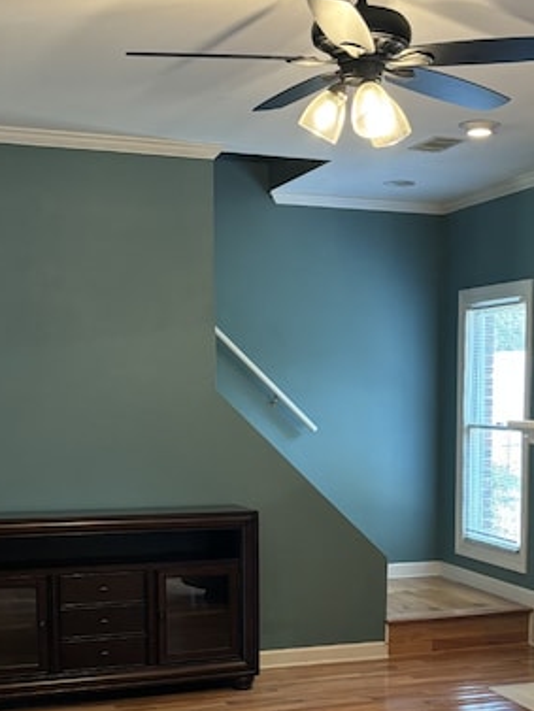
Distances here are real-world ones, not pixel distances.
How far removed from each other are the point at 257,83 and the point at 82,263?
158 centimetres

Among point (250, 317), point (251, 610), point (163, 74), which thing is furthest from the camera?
point (250, 317)

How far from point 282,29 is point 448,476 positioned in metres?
4.30

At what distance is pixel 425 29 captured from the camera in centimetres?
402

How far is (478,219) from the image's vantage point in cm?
745

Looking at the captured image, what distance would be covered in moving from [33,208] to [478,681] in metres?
3.23

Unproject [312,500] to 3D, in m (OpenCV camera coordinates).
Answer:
(0.24, 0.78, 6.19)

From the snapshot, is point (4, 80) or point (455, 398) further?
point (455, 398)

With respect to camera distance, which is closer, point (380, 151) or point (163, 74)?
point (163, 74)

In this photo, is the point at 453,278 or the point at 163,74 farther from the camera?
the point at 453,278

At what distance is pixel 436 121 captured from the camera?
212 inches

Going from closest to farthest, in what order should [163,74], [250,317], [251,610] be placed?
1. [163,74]
2. [251,610]
3. [250,317]

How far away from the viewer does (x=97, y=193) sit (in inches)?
235

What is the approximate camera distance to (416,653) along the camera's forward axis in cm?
628

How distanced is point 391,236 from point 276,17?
3947 millimetres

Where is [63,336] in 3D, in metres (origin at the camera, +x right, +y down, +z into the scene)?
(-0.99, -0.08, 5.89)

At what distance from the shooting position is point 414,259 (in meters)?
7.82

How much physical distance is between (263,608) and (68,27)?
10.4 feet

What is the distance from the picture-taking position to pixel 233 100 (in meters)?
5.08

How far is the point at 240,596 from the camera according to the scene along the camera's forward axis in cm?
560

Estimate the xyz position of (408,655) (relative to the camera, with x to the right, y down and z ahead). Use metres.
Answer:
(0.78, 1.68, 6.27)

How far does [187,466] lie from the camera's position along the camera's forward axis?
19.7 ft

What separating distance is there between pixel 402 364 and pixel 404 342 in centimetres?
15
